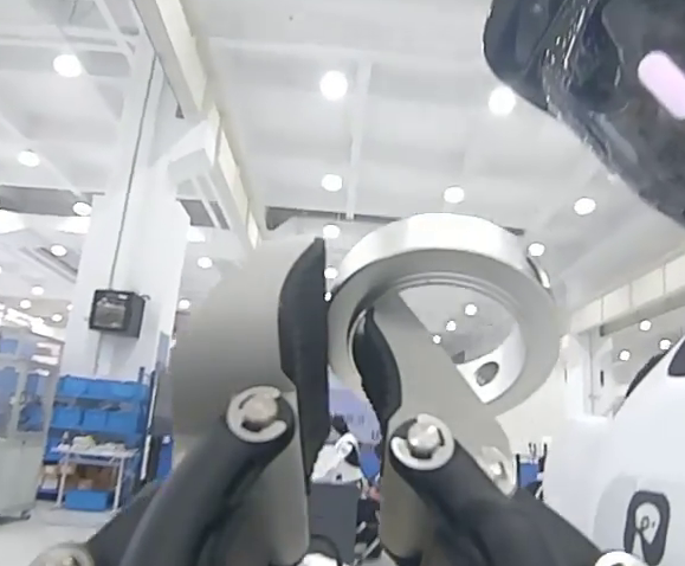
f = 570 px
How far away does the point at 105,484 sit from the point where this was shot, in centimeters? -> 604.2
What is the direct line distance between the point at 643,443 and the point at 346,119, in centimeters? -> 657.0
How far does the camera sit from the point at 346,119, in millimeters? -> 6544
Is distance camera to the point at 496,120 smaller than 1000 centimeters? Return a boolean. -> True
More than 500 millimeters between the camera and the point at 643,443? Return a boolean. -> False
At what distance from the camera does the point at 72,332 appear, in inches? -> 248.8
